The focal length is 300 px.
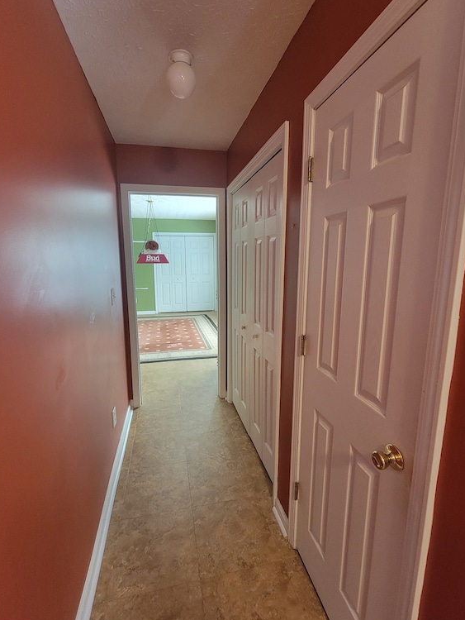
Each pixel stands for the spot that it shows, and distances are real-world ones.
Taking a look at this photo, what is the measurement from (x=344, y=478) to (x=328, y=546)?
0.37m

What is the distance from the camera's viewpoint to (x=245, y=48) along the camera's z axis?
1408mm

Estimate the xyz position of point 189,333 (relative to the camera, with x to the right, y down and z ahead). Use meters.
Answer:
(-0.82, 0.46, 5.76)

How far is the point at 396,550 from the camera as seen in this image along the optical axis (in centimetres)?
82

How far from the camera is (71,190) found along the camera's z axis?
136 cm

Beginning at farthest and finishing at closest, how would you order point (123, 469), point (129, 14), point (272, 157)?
1. point (123, 469)
2. point (272, 157)
3. point (129, 14)

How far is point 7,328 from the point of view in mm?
785

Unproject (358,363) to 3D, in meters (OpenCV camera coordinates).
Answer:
(0.41, 0.17, 0.96)

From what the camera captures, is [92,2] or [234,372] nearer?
[92,2]

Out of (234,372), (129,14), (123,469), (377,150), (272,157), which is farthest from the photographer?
(234,372)

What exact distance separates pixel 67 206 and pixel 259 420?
1788mm

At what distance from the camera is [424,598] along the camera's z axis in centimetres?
73

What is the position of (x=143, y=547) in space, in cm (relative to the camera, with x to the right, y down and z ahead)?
(-46, 123, 156)

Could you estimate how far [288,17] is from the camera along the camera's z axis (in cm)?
123

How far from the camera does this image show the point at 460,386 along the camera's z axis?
0.62 metres

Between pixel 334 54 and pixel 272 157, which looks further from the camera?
pixel 272 157

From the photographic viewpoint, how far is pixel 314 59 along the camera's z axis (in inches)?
46.5

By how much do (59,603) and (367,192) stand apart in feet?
5.51

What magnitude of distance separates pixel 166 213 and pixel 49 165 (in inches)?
225

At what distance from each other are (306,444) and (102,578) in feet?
3.75

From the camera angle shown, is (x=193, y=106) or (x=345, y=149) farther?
(x=193, y=106)

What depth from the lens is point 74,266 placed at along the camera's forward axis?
1.35 m

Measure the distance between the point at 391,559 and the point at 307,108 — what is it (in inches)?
62.7
